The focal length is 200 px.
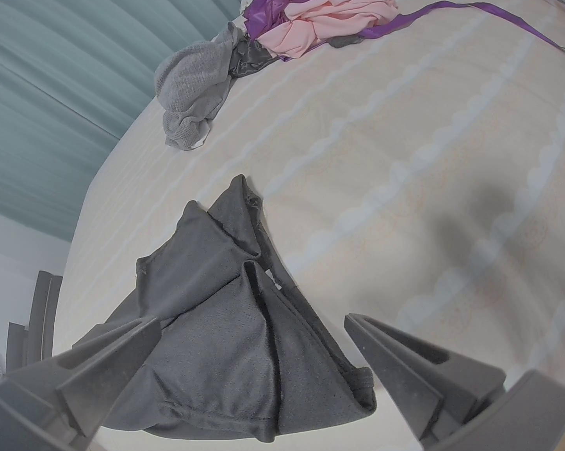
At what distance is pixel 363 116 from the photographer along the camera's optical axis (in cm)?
17.7

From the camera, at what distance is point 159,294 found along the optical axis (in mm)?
205

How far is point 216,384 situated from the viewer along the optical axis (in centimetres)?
13.8

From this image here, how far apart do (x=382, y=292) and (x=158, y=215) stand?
12.64 inches

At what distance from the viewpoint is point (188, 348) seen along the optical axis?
0.163 m

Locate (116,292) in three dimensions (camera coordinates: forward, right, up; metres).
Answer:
(0.281, -0.295, -0.127)

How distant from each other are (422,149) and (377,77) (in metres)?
0.112

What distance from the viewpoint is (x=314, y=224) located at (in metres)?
0.164

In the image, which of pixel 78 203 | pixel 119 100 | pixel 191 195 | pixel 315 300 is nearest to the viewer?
pixel 315 300

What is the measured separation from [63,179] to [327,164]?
2165 mm

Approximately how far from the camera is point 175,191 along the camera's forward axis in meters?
0.290

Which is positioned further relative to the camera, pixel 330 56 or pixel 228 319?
pixel 330 56

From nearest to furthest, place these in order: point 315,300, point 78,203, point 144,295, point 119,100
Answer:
point 315,300
point 144,295
point 119,100
point 78,203

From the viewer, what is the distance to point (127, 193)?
42.5 cm

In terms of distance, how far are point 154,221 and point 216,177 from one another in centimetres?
14.3

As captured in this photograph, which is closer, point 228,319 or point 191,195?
point 228,319

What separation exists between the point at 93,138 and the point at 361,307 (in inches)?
73.95

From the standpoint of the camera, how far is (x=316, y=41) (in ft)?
0.841

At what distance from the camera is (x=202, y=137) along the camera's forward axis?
305mm

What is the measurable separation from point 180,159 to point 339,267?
32.4 centimetres

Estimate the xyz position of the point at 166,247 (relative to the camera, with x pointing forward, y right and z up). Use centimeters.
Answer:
(23.1, -14.8, -3.0)

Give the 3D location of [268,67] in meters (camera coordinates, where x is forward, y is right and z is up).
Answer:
(0.307, -0.016, 0.286)

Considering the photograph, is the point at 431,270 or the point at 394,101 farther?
the point at 394,101
